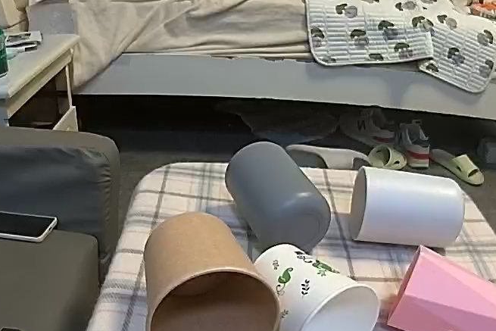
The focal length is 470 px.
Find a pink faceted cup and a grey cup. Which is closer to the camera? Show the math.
Pink faceted cup: pixel (456, 302), depth ≈ 30.3 cm
Grey cup: pixel (278, 196), depth ≈ 39.9 cm
Depths: 30.3 < 39.9
Answer: pink faceted cup
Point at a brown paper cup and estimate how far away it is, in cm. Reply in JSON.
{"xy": [206, 302], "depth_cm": 36.6}
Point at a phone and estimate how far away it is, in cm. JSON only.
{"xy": [10, 224], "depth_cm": 75.8}
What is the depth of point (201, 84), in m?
1.432
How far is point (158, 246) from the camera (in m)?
0.326
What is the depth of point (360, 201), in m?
0.426
